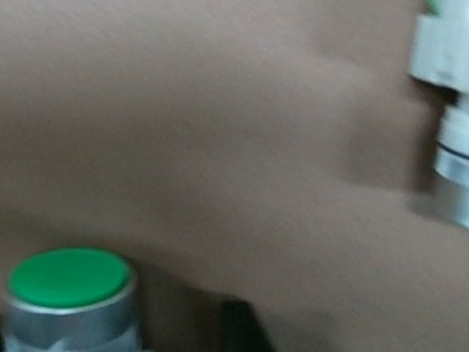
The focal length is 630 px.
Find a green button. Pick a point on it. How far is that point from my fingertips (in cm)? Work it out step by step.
Where the fingertips would meet: pixel (106, 330), depth ≈ 16.4 cm
Green button: pixel (63, 276), depth ≈ 12.8 cm
Ahead = object depth − fingertip depth = 12.8 − 16.4 = -3.6 cm
Right of the fingertips ≈ -0.6 cm
Down from the fingertips ≈ -2.5 cm
Distance = √(ahead² + right² + down²) = √((-3.6)² + (-0.6)² + (-2.5)²) = 4.4 cm
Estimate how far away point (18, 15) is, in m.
0.13
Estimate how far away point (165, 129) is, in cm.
13.8
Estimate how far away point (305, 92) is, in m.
0.14
